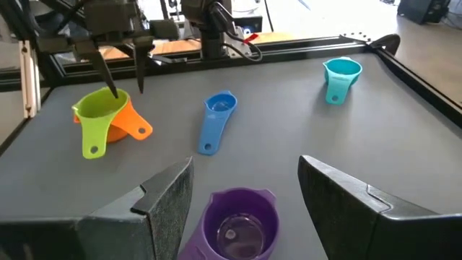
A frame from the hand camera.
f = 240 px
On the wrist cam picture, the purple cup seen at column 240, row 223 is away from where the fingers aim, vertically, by 13.5 centimeters down.
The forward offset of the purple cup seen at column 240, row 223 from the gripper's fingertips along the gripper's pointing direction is 11.0 centimeters.
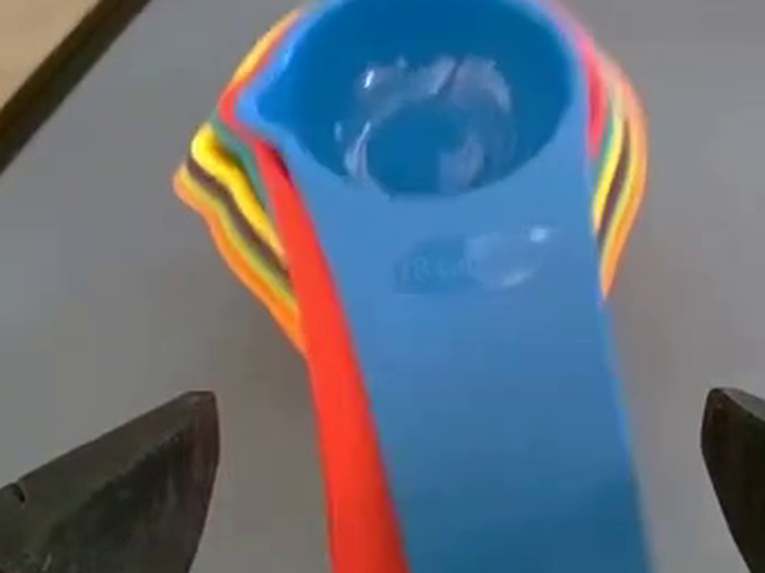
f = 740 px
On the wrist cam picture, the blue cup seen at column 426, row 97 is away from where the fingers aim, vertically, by 4.5 centimeters up.
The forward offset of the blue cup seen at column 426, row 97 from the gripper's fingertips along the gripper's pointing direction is 3.0 centimeters.
